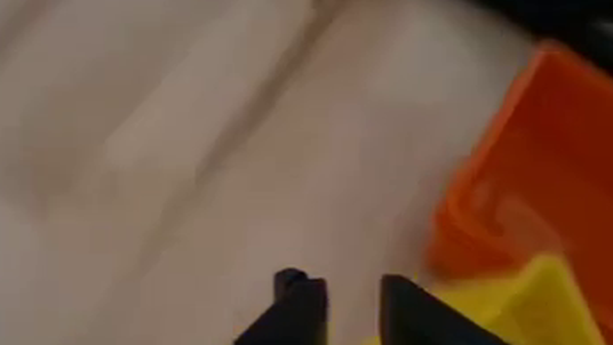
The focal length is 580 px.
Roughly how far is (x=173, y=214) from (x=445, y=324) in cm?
20.9

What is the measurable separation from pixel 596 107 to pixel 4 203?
286 mm

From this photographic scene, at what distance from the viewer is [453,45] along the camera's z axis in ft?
1.165

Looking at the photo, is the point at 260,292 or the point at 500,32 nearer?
the point at 260,292

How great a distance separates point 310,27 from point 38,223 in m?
0.182

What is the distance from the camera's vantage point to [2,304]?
24.1cm

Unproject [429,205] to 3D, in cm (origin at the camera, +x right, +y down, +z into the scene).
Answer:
(6.4, 1.8, 30.2)

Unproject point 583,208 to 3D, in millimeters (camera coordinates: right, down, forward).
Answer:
(147, 20, 302)

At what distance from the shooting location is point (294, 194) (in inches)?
11.41

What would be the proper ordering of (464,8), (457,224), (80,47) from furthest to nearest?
(464,8) > (80,47) > (457,224)

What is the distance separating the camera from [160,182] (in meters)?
0.279

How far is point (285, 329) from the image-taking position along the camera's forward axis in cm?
7.9

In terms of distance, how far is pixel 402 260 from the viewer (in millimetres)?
285

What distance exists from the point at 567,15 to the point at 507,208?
13.6 centimetres

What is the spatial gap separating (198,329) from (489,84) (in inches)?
8.69

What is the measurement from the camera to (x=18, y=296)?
0.243 metres

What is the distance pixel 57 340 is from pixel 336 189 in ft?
0.483

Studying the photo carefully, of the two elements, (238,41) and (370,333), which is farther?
(238,41)

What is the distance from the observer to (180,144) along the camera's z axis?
29.0 cm

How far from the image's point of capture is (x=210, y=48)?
0.319 meters

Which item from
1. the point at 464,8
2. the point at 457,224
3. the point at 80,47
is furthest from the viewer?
the point at 464,8

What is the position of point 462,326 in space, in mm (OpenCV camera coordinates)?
(23, 22, 82)
